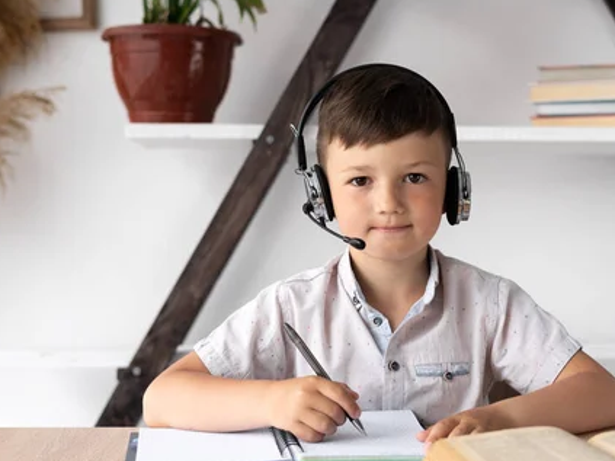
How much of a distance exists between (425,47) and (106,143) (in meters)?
0.77

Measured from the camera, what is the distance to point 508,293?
145 cm

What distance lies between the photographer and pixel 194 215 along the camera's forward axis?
2480 mm

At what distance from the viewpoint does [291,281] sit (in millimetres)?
1472

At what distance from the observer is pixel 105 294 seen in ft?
8.21

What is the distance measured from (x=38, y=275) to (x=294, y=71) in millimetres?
763

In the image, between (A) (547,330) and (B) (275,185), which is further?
(B) (275,185)

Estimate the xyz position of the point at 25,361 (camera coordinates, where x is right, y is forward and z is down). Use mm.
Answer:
(-599, 2283, 278)

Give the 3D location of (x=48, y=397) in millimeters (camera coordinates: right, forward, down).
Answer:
(-611, 2536, 395)

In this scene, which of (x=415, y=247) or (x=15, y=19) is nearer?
(x=415, y=247)

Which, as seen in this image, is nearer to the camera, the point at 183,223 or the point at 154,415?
the point at 154,415

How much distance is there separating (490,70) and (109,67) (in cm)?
88

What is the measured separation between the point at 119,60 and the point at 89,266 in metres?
0.53

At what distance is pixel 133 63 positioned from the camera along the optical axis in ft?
7.22

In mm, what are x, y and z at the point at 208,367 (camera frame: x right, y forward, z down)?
(-129, 1398, 179)

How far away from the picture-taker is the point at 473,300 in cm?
145

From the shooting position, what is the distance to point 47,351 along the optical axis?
2477 millimetres

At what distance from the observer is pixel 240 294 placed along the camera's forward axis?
248 centimetres

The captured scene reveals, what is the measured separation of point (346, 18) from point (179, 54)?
35 centimetres

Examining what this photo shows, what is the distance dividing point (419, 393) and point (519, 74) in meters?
1.25

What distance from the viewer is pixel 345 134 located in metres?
1.35
